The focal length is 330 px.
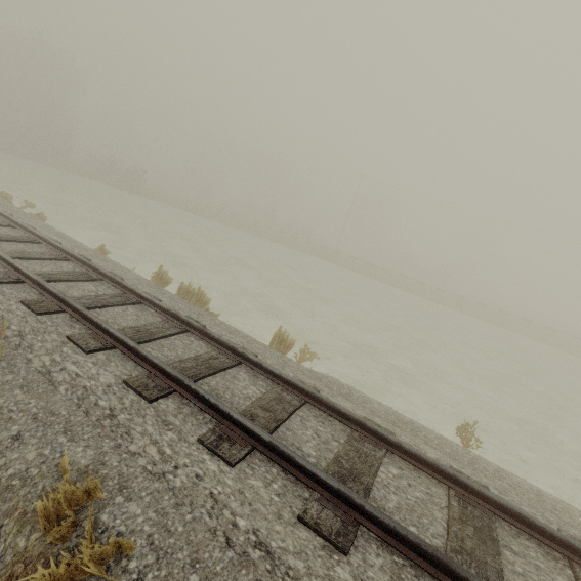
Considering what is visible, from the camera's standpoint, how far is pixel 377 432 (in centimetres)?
497

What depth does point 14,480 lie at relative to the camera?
3.18 meters

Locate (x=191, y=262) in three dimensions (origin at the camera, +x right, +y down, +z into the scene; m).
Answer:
(-5.35, -1.52, 17.88)

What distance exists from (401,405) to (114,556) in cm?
821

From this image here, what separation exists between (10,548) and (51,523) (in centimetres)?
34

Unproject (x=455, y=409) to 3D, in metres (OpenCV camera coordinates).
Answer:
(5.23, 3.74, 10.38)

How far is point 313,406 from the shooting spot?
5509 millimetres

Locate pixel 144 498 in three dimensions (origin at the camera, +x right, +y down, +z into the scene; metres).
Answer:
(-1.40, 2.00, 3.30)

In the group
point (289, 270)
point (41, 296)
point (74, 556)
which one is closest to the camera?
point (74, 556)

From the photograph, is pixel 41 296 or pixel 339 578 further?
pixel 41 296

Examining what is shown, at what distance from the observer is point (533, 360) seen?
68.0 ft

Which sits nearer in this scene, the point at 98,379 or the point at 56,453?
the point at 56,453

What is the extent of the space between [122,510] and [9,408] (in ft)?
6.21

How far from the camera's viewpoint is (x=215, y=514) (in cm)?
331

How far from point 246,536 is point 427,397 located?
8.96m

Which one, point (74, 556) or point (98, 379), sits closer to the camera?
point (74, 556)

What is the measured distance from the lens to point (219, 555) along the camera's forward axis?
301cm

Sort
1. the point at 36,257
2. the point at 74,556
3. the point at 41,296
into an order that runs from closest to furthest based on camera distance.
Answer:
the point at 74,556, the point at 41,296, the point at 36,257

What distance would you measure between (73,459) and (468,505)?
15.4 ft
